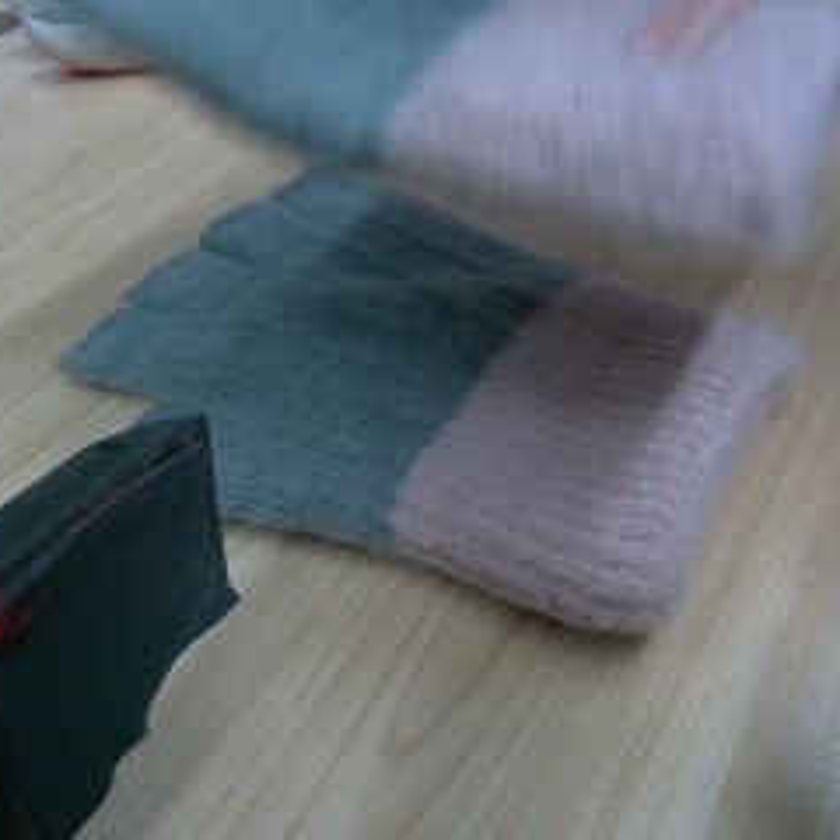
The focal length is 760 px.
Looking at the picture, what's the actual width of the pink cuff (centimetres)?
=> 5.3 cm
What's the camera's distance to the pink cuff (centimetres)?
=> 14.5 cm
